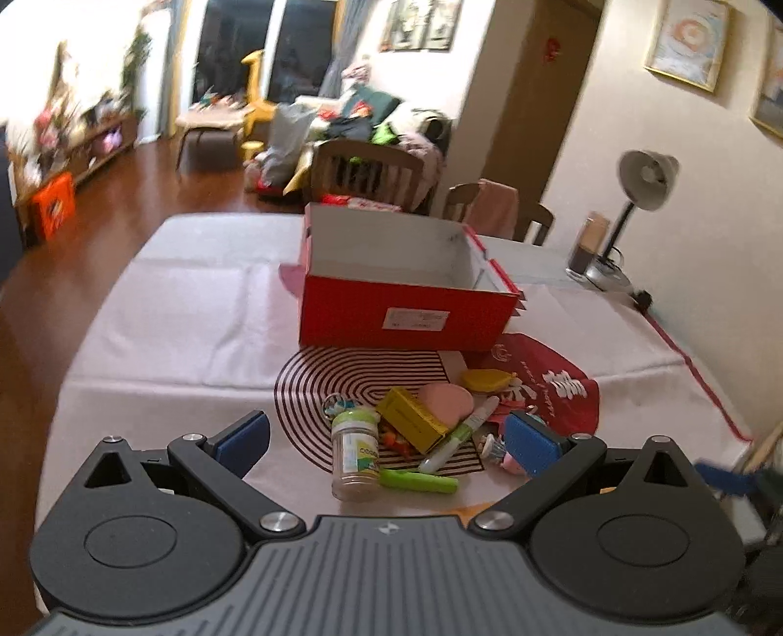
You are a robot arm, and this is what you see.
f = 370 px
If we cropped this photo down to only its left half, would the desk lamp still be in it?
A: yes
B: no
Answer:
B: no
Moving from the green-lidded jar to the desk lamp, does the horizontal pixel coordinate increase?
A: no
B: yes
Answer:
B: yes
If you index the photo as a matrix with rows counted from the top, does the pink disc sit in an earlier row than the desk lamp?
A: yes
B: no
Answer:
B: no
